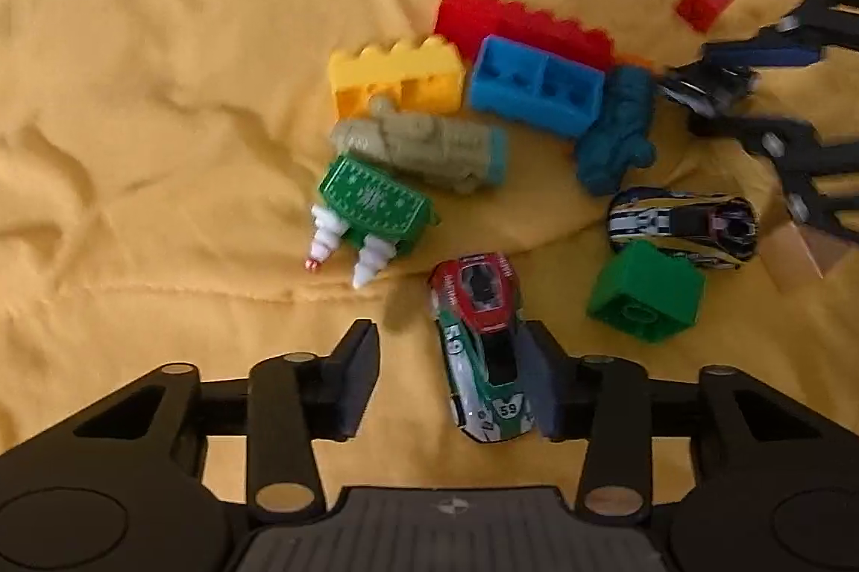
To get to the green block at (646, 290) in this view, which way must the yellow block at (397, 74) slide, left or right?
Answer: Right.
Given a maximum jaw aperture of 1.5 centimetres, is the yellow block at (397, 74) too wide to be grasped between the jaws? (Y/N)
Answer: Y.
Is the yellow block at (397, 74) located up or down from the striped car at (684, 227), as seen in the picture?
Answer: Up.
I need the yellow block at (397, 74) at the blue block at (535, 82). Do I move it left or right in the picture?
Answer: Right.
Down or up in the picture: which way must the red block at (516, 30) go to end up at the green car at (482, 346)?
Answer: Down.
Take the blue block at (535, 82) as the reference point: in the frame, is the striped car at (684, 227) up or down from it?
Answer: Down.
Moving the green block at (646, 290) toward the red block at (516, 30): is that a move to the left or to the right in this view?
Answer: Left.
To reach the striped car at (684, 227), which way would the red block at (516, 30) need to slide across the image, right or left?
Answer: Right.
